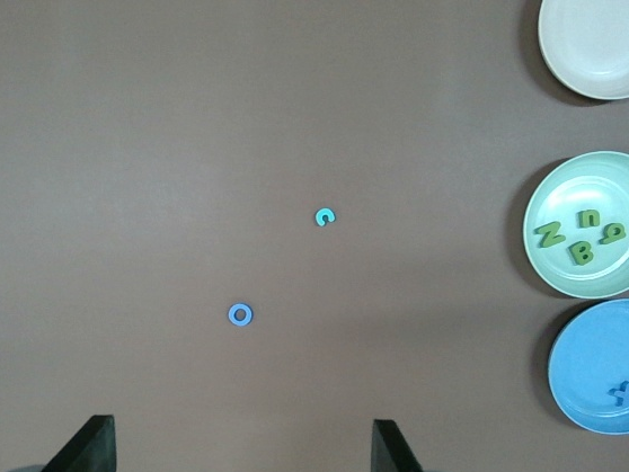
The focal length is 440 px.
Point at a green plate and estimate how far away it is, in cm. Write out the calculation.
Location: (577, 211)
Edges: (576, 158), (576, 296)
Span in pixels = 296 - 158 = 138 px
Physical span ~ 18.8 cm
Distance = focal length * physical span / span in pixels = 440 * 18.8 / 138 = 59.9 cm
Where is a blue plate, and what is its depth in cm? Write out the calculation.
Location: (590, 352)
Edges: (588, 309), (588, 429)
Span in pixels = 429 - 309 = 120 px
Physical span ~ 17.7 cm
Distance = focal length * physical span / span in pixels = 440 * 17.7 / 120 = 64.9 cm
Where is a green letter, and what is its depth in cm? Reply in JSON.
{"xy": [550, 231], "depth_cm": 60.2}
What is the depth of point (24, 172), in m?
0.62
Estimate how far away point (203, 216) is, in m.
0.62
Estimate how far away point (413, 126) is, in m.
0.60
